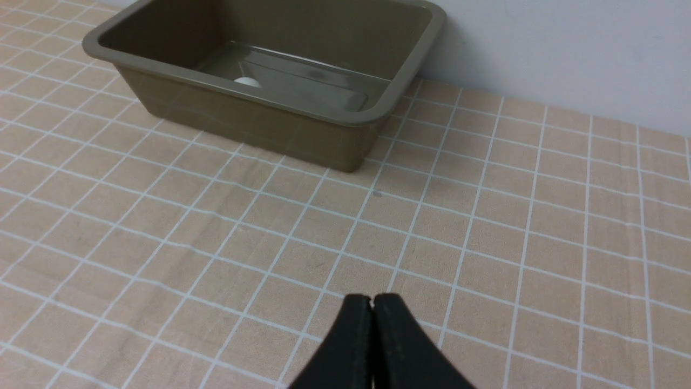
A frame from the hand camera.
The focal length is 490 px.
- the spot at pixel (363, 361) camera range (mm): 86
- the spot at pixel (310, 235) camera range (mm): 423
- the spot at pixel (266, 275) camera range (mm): 394
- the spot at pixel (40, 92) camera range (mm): 552
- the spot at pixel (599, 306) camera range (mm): 382
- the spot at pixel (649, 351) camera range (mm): 357
